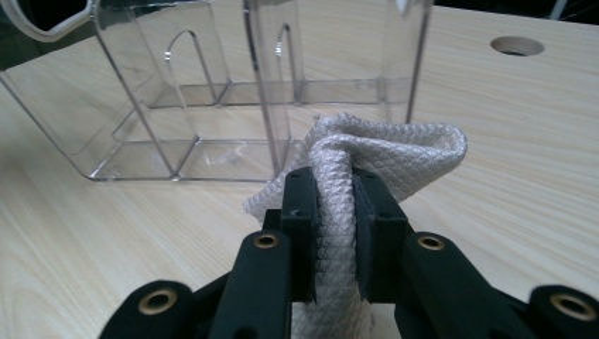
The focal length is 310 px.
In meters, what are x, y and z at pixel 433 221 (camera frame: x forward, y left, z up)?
(0.186, -0.082, -0.031)

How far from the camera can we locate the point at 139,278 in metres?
0.181

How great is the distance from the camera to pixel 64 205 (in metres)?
0.231

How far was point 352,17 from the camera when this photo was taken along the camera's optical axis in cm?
42.9

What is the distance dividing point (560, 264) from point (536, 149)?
0.308ft

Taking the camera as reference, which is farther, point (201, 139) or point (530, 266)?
point (201, 139)

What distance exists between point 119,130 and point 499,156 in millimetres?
327

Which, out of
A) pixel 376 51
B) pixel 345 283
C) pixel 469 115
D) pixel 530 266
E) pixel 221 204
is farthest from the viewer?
pixel 376 51

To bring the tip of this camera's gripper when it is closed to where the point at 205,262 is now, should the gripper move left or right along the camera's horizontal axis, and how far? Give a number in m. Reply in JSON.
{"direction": "left", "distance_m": 0.065}

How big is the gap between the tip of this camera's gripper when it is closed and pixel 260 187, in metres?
0.116

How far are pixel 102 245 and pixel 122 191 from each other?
48 millimetres

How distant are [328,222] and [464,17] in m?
0.421

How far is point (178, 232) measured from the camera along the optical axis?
0.202m

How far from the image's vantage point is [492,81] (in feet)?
0.929

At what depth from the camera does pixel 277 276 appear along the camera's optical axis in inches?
2.27

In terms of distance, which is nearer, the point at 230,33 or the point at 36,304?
the point at 36,304

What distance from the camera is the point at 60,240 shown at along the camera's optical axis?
20.8cm

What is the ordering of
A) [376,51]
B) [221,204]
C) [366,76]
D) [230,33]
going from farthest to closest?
1. [230,33]
2. [376,51]
3. [366,76]
4. [221,204]

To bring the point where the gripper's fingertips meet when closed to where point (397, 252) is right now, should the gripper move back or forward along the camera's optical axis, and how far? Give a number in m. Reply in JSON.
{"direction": "back", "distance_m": 0.040}

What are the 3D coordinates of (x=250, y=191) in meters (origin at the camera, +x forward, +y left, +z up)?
(0.220, 0.034, -0.015)

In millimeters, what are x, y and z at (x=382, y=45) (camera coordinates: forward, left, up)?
(358, -98, 146)

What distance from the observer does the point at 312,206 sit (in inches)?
3.04

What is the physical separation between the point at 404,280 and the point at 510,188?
171mm

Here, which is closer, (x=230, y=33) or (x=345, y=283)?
(x=345, y=283)

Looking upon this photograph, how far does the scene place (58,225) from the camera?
0.713 feet

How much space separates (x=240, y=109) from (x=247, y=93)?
0.092 feet

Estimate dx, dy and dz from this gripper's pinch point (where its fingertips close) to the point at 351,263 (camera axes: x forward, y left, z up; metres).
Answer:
(-0.029, -0.005, -0.017)
